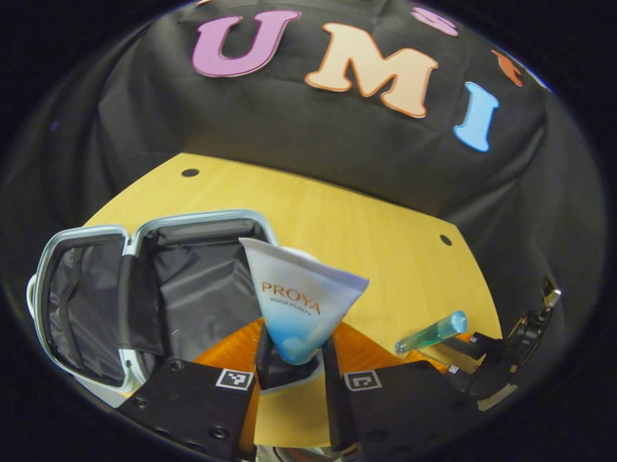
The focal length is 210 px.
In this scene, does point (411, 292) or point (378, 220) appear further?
point (378, 220)

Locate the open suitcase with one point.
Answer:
[82,301]

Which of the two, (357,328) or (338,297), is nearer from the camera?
(338,297)

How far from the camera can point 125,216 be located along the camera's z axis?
13.12 inches

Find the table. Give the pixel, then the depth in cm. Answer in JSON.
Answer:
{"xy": [339, 212], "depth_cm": 52.6}

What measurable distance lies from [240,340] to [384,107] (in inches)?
23.59

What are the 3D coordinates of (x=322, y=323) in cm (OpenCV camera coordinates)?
(0.7, 5.2, 9.2)

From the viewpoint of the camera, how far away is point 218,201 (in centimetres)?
45.5

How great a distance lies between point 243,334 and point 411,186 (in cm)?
64.5

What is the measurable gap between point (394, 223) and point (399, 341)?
14.59 inches

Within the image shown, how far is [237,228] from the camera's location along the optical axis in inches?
12.98

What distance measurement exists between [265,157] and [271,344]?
0.591 metres

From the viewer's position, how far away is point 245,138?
1.761ft

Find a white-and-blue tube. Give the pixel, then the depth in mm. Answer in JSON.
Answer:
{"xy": [301, 301], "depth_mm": 90}

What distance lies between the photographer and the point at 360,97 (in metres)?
0.412

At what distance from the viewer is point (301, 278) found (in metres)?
0.087

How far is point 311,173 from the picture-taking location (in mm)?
606

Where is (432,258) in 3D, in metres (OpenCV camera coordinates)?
(0.331, 0.081, 0.471)

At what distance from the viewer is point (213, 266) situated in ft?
0.968
